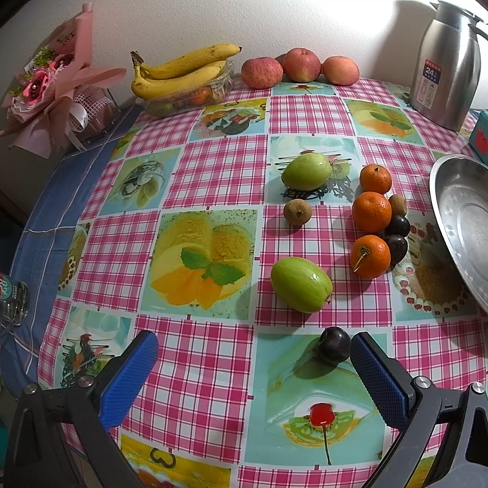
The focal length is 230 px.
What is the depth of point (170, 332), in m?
0.202
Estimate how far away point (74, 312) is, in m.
0.229
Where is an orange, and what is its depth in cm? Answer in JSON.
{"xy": [372, 210], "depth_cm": 18.4}
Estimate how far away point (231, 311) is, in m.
0.202
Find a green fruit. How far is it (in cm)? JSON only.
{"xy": [299, 282], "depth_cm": 16.6}
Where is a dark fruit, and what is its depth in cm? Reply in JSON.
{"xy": [397, 243], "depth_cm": 17.8}
